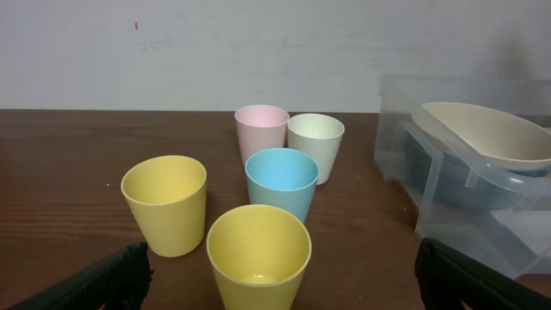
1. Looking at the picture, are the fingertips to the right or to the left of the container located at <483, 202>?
left
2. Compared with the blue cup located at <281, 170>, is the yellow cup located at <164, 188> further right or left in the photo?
left
